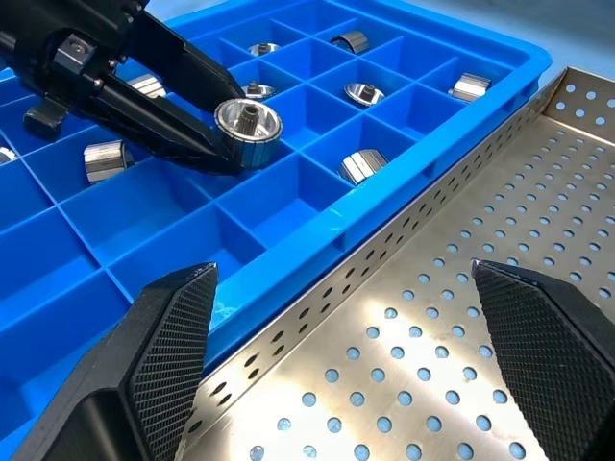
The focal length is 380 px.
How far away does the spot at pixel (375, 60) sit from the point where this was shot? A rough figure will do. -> That's 31 centimeters.
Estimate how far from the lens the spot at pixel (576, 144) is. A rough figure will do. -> The spot at pixel (576, 144) sits about 31 centimeters away.
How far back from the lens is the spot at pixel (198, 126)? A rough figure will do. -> Estimated at 19 centimeters.
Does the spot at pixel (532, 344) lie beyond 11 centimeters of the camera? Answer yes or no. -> no
